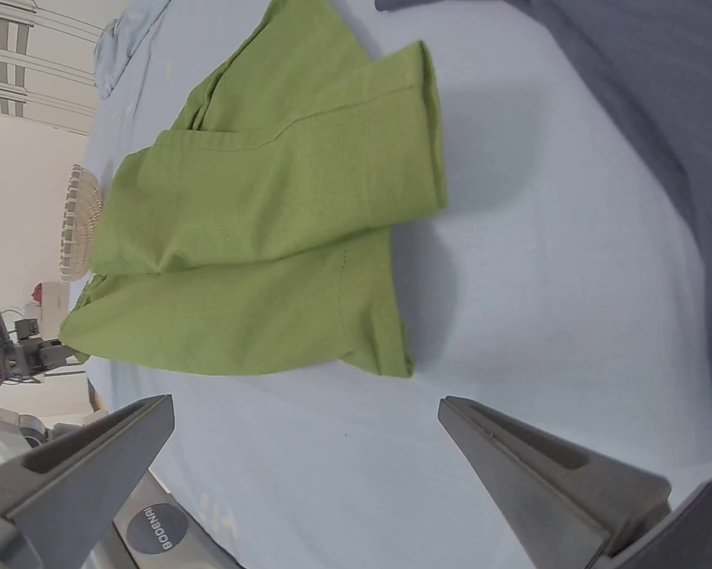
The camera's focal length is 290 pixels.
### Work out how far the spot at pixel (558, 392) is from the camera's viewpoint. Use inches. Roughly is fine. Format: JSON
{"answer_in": 3}

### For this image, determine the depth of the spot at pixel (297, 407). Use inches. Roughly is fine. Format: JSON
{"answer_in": 6}

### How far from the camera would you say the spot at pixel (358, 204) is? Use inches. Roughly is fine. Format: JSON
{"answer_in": 4}

